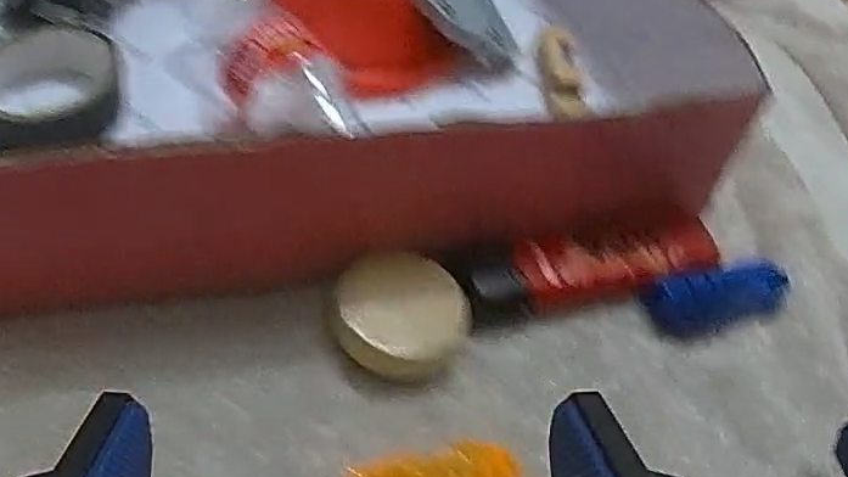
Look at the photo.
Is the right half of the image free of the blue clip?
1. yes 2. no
2
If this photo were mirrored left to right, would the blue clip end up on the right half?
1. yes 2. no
2
